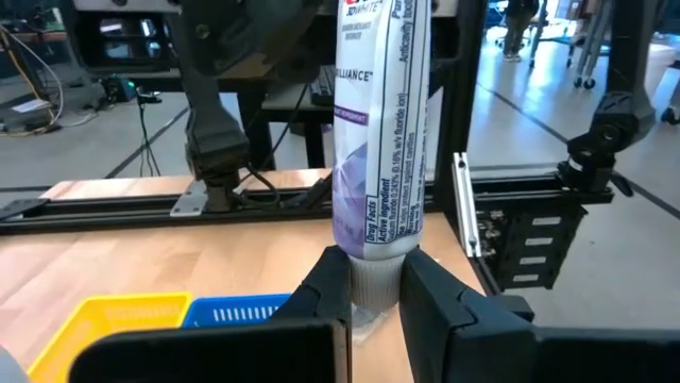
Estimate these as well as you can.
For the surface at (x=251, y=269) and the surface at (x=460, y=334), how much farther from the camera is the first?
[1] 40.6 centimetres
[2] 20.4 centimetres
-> 1
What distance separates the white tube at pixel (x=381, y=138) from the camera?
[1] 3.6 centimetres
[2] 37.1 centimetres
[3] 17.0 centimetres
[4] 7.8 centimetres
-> 4
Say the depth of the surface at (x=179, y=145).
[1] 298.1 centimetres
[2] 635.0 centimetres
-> 1
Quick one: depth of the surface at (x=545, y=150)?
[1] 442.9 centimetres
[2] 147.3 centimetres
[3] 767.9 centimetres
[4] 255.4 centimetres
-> 4
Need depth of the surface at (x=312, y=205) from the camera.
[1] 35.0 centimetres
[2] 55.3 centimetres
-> 2
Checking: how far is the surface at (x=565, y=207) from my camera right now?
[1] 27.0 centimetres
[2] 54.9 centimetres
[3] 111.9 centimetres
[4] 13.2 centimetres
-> 2
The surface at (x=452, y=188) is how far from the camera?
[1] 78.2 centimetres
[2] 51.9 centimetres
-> 2
